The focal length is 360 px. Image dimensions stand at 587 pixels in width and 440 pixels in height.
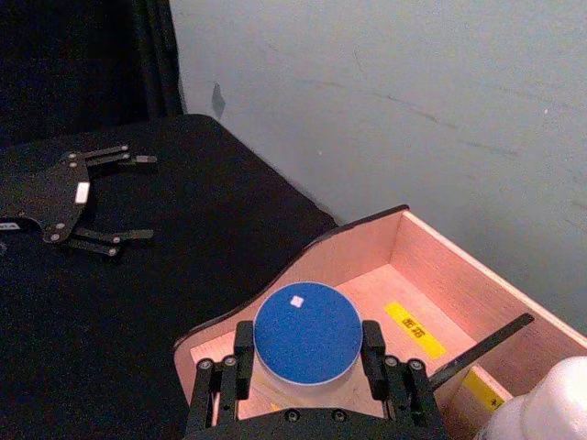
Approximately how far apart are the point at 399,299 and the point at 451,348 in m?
0.05

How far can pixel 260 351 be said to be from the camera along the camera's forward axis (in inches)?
5.84

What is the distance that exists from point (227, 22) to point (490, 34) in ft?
1.48

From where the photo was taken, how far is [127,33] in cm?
76.6

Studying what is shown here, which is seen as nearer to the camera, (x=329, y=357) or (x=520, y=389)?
(x=329, y=357)

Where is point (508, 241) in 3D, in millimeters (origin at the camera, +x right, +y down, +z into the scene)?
(177, 17, 292)

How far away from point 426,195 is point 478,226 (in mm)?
58

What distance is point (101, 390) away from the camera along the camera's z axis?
11.67 inches

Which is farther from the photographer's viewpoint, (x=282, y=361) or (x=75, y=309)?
(x=75, y=309)

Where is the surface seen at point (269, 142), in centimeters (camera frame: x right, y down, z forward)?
(-3.6, -12.8, 59.3)

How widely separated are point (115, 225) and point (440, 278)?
0.40 meters

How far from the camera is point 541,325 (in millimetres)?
198

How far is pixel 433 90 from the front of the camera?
306mm

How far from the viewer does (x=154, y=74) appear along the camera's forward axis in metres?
0.83

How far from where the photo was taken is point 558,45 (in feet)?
0.73

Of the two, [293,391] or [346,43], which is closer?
[293,391]

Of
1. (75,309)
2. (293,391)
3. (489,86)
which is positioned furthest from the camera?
(75,309)

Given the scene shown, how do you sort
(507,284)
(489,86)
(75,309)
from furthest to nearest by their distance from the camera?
(75,309)
(489,86)
(507,284)

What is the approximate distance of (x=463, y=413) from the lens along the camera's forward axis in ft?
0.65

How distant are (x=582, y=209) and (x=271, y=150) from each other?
1.446 feet

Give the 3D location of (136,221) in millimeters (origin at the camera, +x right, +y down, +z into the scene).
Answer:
(-207, 2, 481)

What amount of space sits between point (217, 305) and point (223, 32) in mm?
470

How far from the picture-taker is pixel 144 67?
804 millimetres
